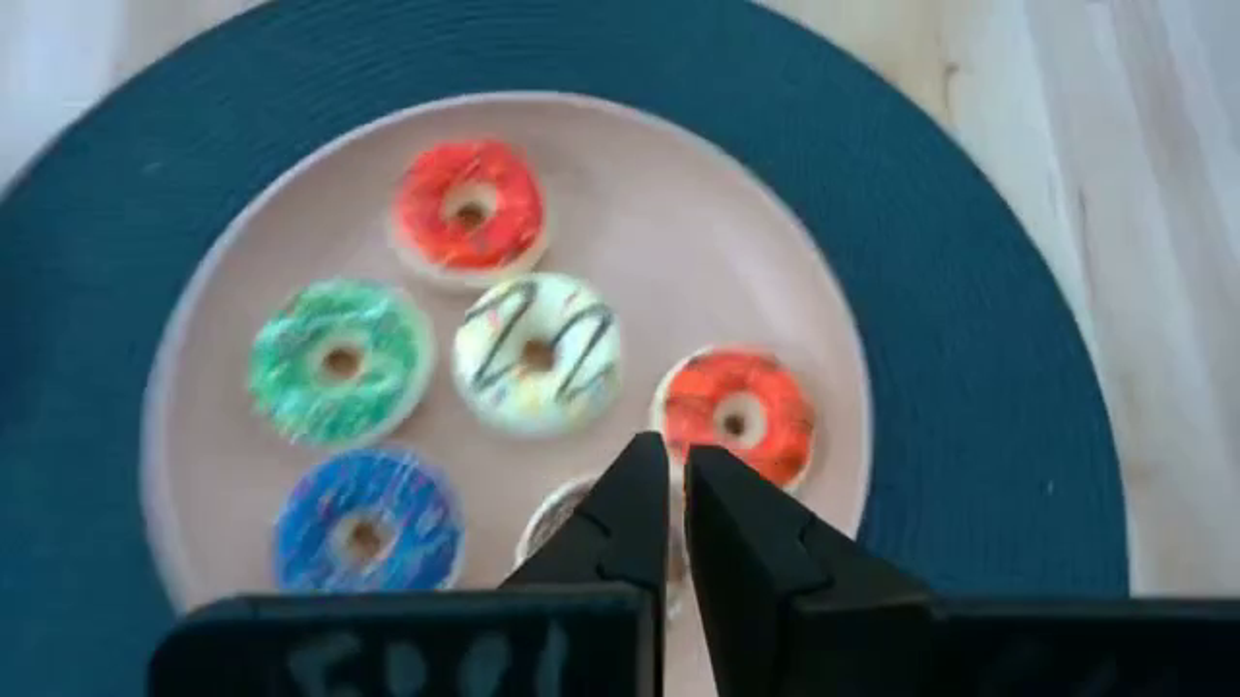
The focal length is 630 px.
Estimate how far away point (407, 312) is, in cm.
17.5
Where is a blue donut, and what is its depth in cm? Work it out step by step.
Pixel: (369, 525)
Endpoints: (278, 520), (460, 520)
Span in the image = 460 − 278 = 182 px
Real span ≈ 4.5 cm
Distance = focal length × real span ÷ span in the image = 630 × 4.5 ÷ 182 = 15.6 cm
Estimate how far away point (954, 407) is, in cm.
21.4
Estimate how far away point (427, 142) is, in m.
0.198
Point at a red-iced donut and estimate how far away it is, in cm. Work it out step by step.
Pixel: (467, 235)
Endpoints: (396, 212), (543, 212)
Span in the image = 543 − 396 = 147 px
Real span ≈ 4.3 cm
Distance = focal length × real span ÷ span in the image = 630 × 4.3 ÷ 147 = 18.4 cm
